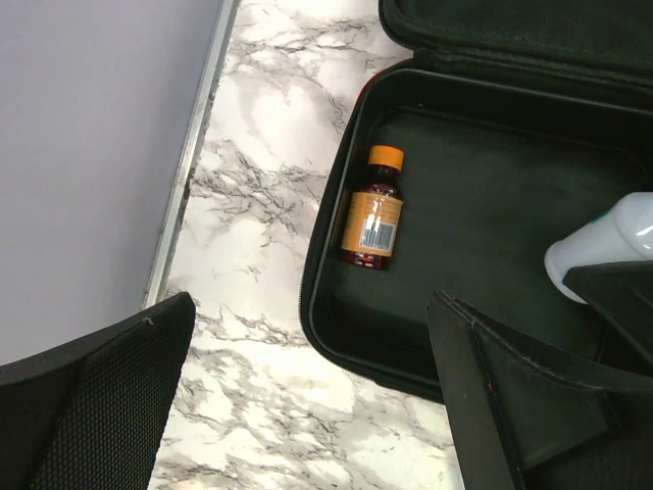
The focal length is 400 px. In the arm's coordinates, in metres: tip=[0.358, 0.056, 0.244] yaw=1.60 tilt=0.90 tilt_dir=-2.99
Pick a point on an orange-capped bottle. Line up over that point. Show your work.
Orange-capped bottle: pixel (378, 201)
Where the gripper would land: (357, 275)
Offset right in the picture ≈ 0.020 m
Offset up in the picture ≈ 0.061 m
Picture right, in the arm's axes = (cos(yaw), sin(yaw)) = (cos(1.60), sin(1.60)) = (-0.029, 1.000)
Picture up, in the arm's axes = (-sin(yaw), cos(yaw)) = (-1.000, -0.029)
Move = offset right × picture right + offset up × picture up = 0.020 × (-0.029, 1.000) + 0.061 × (-1.000, -0.029) = (-0.062, 0.018) m
Goal = tip + move = (0.358, 0.056) + (-0.062, 0.018) = (0.296, 0.074) m
Distance to move = √((-0.062)² + 0.018²) = 0.065 m
Already lined up (within 0.02 m)? 0.065 ≥ 0.02, so no
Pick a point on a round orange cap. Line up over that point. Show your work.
Round orange cap: pixel (382, 155)
Where the gripper would land: (357, 275)
Offset right in the picture ≈ 0.024 m
Offset up in the picture ≈ 0.099 m
Picture right, in the arm's axes = (cos(yaw), sin(yaw)) = (cos(1.60), sin(1.60)) = (-0.029, 1.000)
Picture up, in the arm's axes = (-sin(yaw), cos(yaw)) = (-1.000, -0.029)
Move = offset right × picture right + offset up × picture up = 0.024 × (-0.029, 1.000) + 0.099 × (-1.000, -0.029) = (-0.100, 0.021) m
Goal = tip + move = (0.358, 0.056) + (-0.100, 0.021) = (0.258, 0.077) m
Distance to move = √((-0.100)² + 0.021²) = 0.102 m
Already lined up (within 0.02 m)? 0.102 ≥ 0.02, so no
